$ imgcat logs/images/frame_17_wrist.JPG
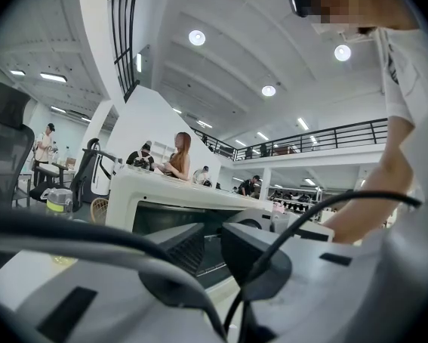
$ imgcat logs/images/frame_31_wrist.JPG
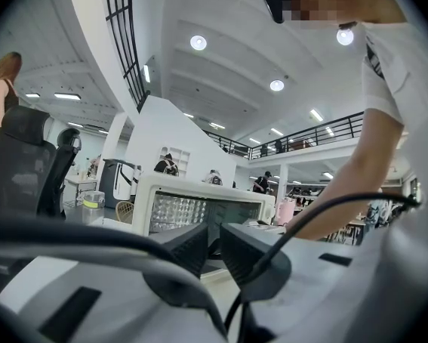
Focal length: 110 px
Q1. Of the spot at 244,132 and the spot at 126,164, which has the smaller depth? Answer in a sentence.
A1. The spot at 126,164 sits closer.

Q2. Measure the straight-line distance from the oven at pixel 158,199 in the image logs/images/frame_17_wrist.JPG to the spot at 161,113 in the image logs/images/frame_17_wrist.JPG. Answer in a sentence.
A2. I get 413 centimeters.

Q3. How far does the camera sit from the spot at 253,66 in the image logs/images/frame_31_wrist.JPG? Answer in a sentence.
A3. It's about 329 centimeters away.

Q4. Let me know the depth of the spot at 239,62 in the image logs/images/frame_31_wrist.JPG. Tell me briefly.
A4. Maybe 327 centimeters.

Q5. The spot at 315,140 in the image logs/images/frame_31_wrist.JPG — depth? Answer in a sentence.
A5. It's roughly 321 centimeters from the lens.

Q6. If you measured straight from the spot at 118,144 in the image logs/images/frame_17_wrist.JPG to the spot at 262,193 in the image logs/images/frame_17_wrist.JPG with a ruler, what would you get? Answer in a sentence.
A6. They're about 525 centimeters apart.

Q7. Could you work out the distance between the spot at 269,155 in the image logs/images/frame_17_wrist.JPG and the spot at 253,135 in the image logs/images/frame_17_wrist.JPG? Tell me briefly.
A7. Roughly 194 centimeters.

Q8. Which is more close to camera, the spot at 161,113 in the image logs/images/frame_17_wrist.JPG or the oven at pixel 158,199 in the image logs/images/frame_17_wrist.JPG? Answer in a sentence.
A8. The oven at pixel 158,199 in the image logs/images/frame_17_wrist.JPG sits closer.

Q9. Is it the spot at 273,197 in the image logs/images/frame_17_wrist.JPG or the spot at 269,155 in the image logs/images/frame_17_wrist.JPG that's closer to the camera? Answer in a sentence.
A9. Pretty sure it's the spot at 273,197 in the image logs/images/frame_17_wrist.JPG.

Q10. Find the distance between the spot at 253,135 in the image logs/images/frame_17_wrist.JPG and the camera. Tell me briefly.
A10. 626 centimeters or so.

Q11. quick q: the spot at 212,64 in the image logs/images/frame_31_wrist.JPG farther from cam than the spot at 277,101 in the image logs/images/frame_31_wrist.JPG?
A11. No

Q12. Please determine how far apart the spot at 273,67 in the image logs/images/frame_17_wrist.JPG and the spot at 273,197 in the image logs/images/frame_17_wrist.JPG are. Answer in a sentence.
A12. It comes to 499 centimeters.

